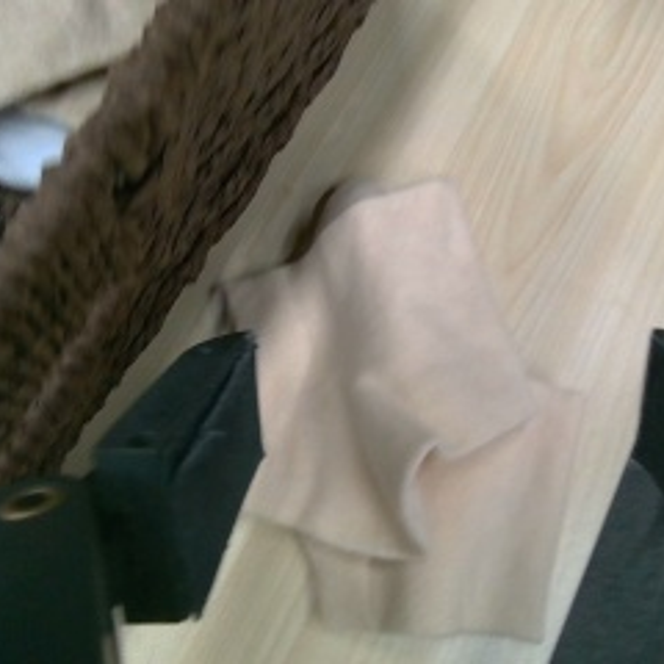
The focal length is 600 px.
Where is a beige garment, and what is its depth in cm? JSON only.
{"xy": [419, 438], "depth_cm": 14.7}
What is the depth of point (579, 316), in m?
0.217
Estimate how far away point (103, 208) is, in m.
0.082
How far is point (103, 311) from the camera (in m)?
0.103
